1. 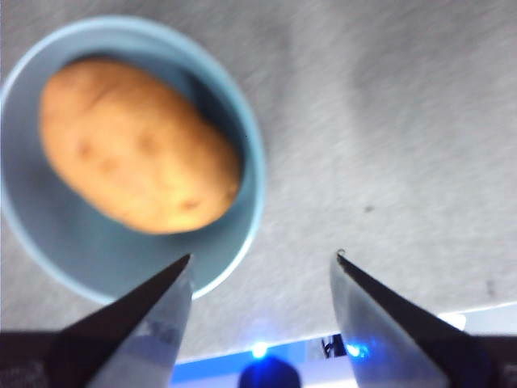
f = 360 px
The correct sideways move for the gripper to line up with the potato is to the left.
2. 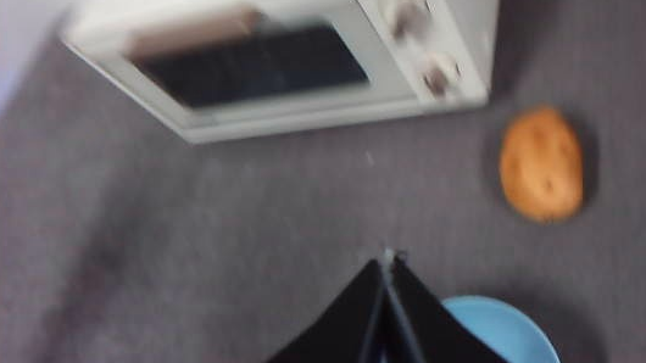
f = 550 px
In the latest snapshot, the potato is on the right.
